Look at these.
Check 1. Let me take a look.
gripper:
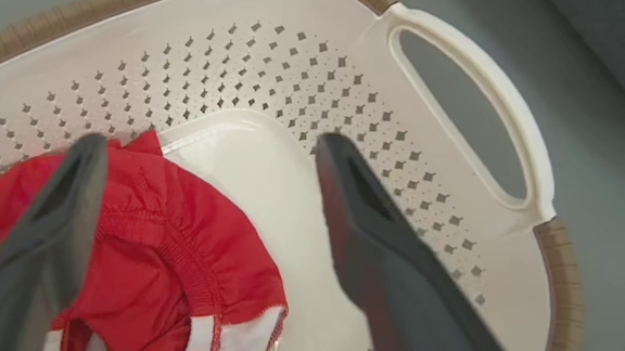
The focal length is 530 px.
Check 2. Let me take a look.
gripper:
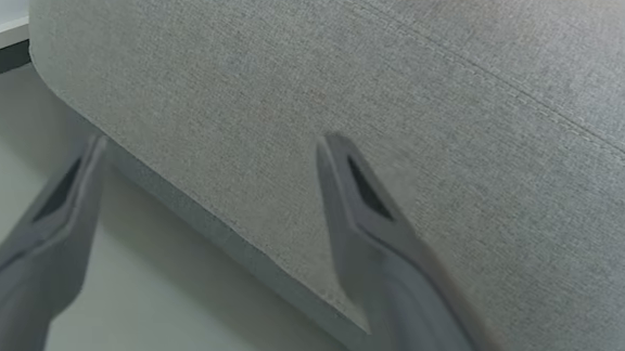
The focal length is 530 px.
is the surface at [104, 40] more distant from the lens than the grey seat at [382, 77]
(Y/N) Y
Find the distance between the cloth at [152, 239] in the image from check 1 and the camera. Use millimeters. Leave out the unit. 273
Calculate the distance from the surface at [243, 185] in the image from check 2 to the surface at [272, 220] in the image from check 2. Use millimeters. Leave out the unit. 35
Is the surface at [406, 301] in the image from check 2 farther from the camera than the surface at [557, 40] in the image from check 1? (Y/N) N
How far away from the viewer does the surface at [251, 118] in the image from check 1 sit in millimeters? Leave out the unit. 355
